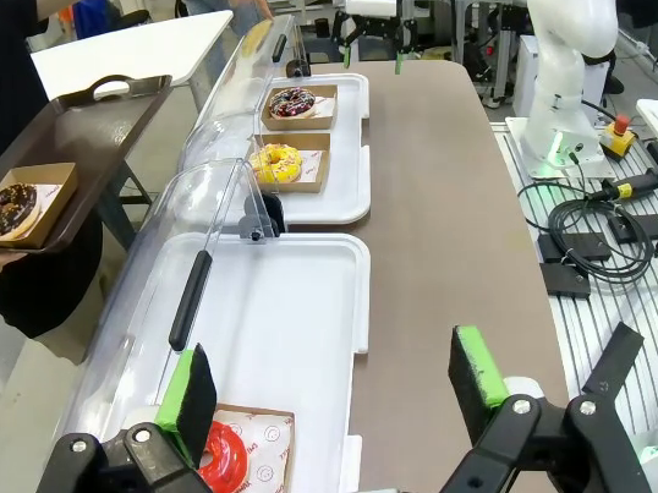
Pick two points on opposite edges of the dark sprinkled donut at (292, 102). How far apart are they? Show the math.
Actual size ≈ 9.2 cm
Edge pixels: (271, 109), (314, 95)
Size in pixels = √((314 - 271)² + (109 - 95)²) = 45 px
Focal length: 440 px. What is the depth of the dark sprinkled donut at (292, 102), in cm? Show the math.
Distance from the camera = focal length × actual size / size in pixels = 440 × 9.2 / 45 = 90.0 cm
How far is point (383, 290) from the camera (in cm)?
56.4
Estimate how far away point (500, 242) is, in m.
0.589
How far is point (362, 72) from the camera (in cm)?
99.1
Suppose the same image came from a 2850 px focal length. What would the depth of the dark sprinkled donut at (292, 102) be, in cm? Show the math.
Distance from the camera = focal length × actual size / size in pixels = 2850 × 9.2 / 45 = 582.7 cm
